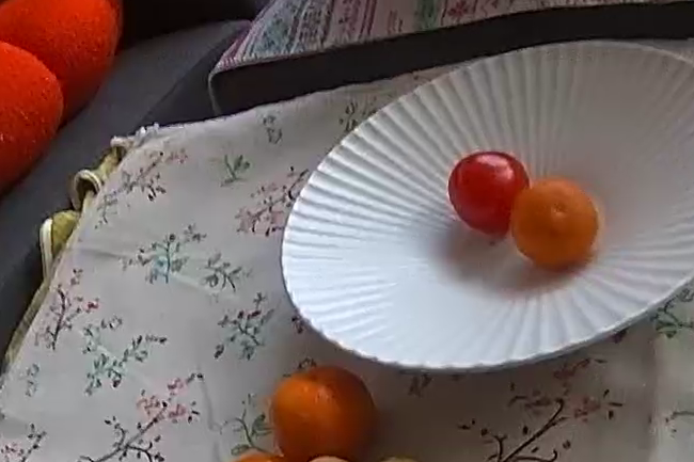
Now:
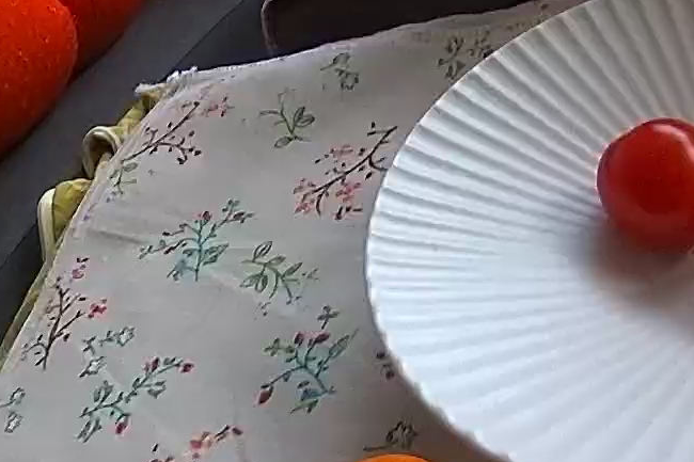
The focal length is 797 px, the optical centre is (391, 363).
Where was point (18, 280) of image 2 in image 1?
[25, 286]
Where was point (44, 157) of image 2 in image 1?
[39, 192]
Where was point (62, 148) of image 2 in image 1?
[54, 186]
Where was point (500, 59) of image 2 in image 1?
[372, 121]
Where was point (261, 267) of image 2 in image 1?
[213, 271]
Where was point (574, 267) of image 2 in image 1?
[413, 256]
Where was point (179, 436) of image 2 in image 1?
[160, 383]
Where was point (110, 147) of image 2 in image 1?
[93, 187]
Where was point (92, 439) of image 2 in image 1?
[95, 392]
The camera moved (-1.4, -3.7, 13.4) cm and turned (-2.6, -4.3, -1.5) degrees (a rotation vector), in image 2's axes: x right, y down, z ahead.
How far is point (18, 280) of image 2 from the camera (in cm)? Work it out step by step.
In image 1: (25, 286)
Lens distortion: too large to triangulate
Depth by eye ≈ 41.0 cm
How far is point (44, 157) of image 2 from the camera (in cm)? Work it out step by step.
In image 1: (39, 192)
Lens distortion: too large to triangulate
Depth by eye ≈ 44.3 cm
